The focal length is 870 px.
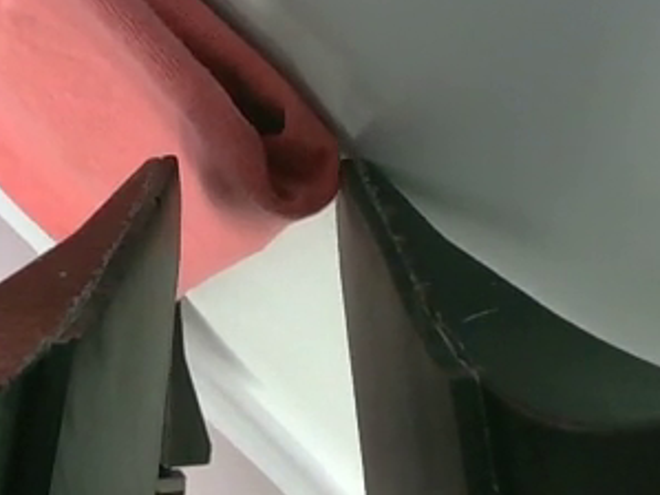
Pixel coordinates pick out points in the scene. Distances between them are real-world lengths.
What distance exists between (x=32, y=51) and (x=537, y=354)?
14.3 cm

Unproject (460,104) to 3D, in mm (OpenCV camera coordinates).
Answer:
(18, -20, 123)

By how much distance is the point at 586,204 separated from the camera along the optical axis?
0.397ft

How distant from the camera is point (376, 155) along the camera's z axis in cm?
14.6

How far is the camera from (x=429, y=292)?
9.3cm

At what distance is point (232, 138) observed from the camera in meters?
0.147

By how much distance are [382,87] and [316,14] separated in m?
0.015

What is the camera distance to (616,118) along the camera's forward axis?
10.7cm

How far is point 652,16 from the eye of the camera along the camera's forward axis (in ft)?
0.308

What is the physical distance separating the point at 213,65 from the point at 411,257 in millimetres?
59

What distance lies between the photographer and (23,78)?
19.8cm

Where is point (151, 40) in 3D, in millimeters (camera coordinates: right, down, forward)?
(-30, -35, 143)

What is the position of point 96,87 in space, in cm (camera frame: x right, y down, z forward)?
(-4.7, -3.2, 17.0)

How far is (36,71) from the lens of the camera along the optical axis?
18.8 centimetres

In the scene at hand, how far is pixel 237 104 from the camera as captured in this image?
0.483 ft
